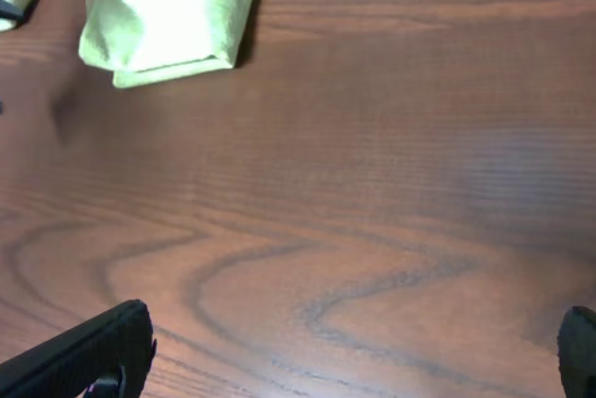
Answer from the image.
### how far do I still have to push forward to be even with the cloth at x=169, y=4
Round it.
33 cm forward.

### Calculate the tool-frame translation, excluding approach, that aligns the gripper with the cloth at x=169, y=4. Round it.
Shift 17 cm left and 6 cm up.

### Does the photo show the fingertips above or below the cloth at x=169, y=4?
The fingertips appear below the cloth at x=169, y=4 in the photo.

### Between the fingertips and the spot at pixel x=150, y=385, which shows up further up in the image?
In the image, the fingertips appear further up.

